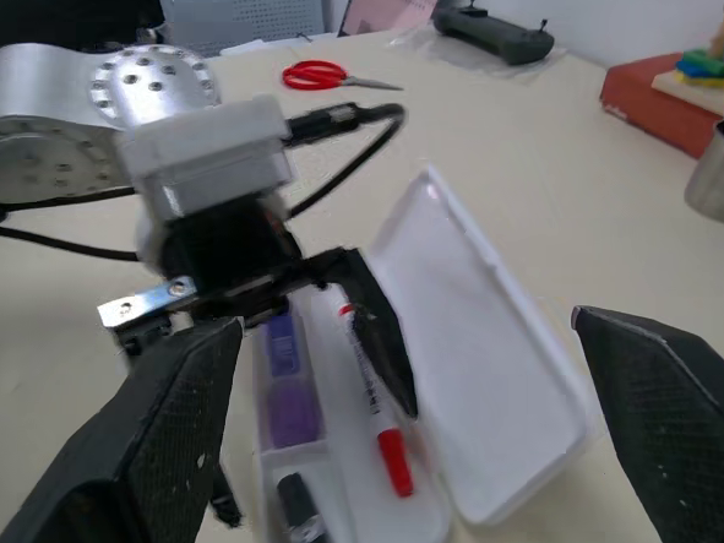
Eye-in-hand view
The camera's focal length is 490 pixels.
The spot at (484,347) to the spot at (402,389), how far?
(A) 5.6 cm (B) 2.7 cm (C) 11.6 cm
A
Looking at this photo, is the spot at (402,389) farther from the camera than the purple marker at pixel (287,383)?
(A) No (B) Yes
A
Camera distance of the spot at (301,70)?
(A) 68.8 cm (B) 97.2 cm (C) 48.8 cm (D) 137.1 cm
A
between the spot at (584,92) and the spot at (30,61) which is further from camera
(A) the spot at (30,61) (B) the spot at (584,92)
B
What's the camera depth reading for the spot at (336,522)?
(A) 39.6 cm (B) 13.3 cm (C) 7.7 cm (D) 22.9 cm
D
